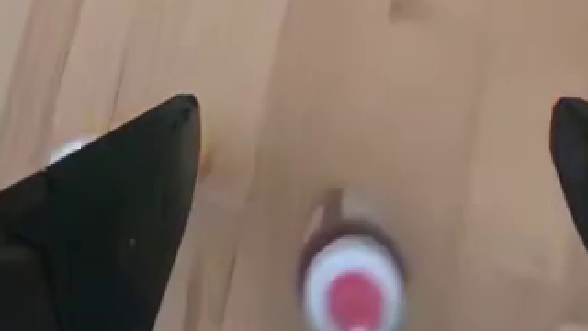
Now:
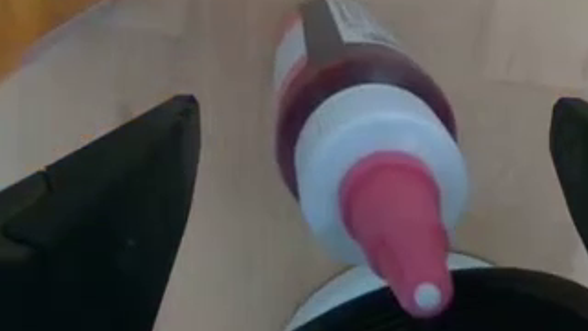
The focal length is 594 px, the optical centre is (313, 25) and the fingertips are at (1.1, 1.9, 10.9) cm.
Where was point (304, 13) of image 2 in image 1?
[327, 197]
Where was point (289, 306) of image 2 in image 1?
out of view
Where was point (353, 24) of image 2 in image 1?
[355, 203]
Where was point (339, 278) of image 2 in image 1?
out of view
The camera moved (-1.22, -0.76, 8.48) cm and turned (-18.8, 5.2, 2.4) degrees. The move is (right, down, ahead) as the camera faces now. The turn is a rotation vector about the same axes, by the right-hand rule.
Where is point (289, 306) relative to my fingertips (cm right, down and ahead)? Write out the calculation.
Match in image 1: out of view, so can't triangulate
Estimated depth ≈ 19.2 cm
Right of the camera = (x - centre x) · depth / focal length = (289 - 313) · 19.2 / 594 = -0.8 cm
Down from the camera = (y - centre y) · depth / focal length = (306 - 25) · 19.2 / 594 = 9.1 cm
Offset = (right, down, depth) - fingertips = (-0.8, 9.1, 19.2) - (1.1, 1.9, 10.9) = (-1.9, 7.2, 8.3) cm
Would the fingertips close on that exact spot? no
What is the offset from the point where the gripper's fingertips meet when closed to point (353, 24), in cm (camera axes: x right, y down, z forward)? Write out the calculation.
Match in image 1: (355, 203)
Lens distortion: small
Without the rotation = (355, 203) rotated by (18.8, -5.2, -2.4) degrees = (303, 2)
Shift in x = 303 - 353 = -50 px
Pixels from centre = 303 - 313 = -10 px
Depth = (focal length · move right - pixels from centre · move ahead) / shift = (594 · (-1.22) - (-10) · 8.48) / (-50) = (-724.68 - (-84.8)) / (-50) = -639.88 / (-50) = 12.8 cm
Right of the camera = (x - centre x) · depth / focal length = (353 - 313) · 12.8 / 594 = 0.9 cm
Down from the camera = (y - centre y) · depth / focal length = (24 - 25) · 12.8 / 594 = 0.0 cm
Offset = (right, down, depth) - fingertips = (0.9, 0.0, 12.8) - (1.1, 1.9, 10.9) = (-0.2, -1.9, 1.9) cm
Would the fingertips close on that exact spot? no
